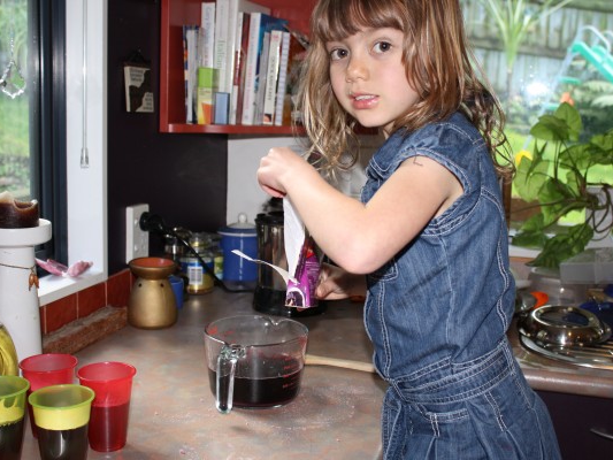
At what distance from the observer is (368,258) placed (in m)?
0.95

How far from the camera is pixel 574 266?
212cm

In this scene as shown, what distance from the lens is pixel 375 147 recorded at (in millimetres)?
2428

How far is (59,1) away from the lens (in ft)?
5.64

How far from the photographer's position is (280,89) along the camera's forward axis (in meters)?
2.11

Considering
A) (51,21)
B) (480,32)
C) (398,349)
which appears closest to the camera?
(398,349)

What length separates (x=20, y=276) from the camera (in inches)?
52.7

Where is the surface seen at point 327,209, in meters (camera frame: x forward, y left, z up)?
(0.96, -0.03, 0.02)

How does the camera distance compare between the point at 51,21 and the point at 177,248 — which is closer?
the point at 51,21

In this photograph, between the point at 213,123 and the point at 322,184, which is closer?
the point at 322,184

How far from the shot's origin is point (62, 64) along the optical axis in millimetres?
1750

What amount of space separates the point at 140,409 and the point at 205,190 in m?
1.14

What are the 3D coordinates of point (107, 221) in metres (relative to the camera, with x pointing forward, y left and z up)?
(1.81, 0.46, 0.02)

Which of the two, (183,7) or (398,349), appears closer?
(398,349)

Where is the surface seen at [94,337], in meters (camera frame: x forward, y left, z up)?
(1.67, 0.45, -0.23)

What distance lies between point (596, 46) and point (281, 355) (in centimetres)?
163

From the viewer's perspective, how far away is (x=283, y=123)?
7.03 feet

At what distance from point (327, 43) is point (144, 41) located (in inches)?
33.8

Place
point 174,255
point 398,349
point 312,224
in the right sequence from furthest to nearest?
point 174,255, point 398,349, point 312,224

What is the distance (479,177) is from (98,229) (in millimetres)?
1013

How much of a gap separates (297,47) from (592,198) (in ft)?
3.25

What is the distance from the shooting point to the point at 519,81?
8.20 ft

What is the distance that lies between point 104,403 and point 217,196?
140 centimetres
